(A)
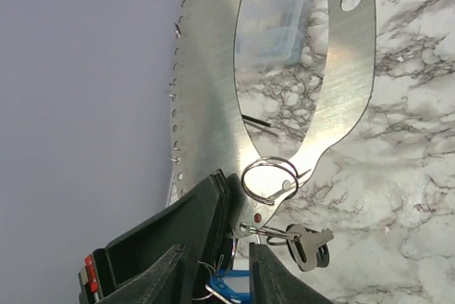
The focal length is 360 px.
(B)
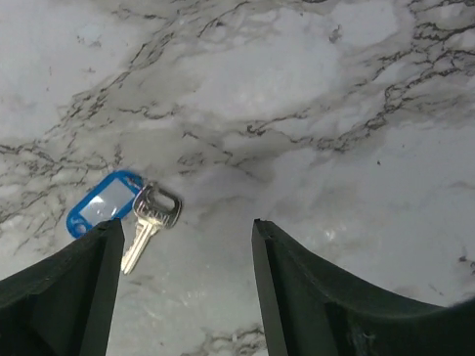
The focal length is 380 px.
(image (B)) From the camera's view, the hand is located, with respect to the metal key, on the right.
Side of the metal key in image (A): right.
